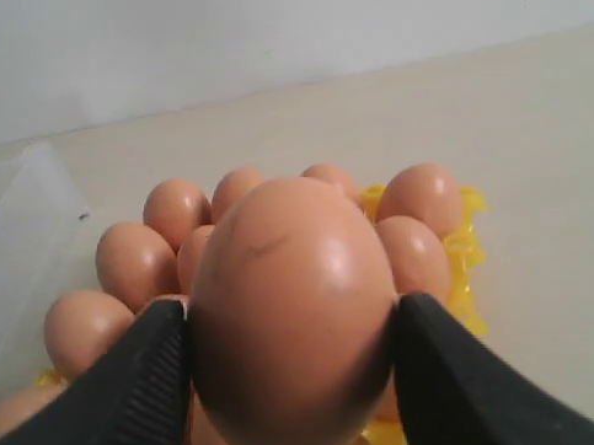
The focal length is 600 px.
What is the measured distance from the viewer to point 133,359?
0.306 ft

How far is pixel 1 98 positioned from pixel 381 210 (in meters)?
0.467

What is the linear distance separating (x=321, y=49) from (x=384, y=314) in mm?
487

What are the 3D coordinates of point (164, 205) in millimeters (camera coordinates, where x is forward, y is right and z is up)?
(354, -78, 10)

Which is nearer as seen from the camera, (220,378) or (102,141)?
(220,378)

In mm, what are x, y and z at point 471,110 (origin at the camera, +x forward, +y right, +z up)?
(482, 139, 90)

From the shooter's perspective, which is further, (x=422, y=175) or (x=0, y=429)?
(x=422, y=175)

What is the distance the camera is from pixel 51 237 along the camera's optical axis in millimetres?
431

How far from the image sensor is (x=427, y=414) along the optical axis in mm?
102

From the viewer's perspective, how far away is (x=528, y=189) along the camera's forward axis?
0.390m

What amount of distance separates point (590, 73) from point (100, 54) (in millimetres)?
436

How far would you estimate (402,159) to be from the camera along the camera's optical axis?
44.9 centimetres

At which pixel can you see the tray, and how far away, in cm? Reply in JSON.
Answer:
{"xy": [463, 258], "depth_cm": 29.3}

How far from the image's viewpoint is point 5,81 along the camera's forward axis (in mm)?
598

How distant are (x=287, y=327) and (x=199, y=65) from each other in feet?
1.688

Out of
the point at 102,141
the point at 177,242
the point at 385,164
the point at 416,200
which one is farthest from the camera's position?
the point at 102,141

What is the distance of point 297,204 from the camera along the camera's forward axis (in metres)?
0.113

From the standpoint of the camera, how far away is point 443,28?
550 mm
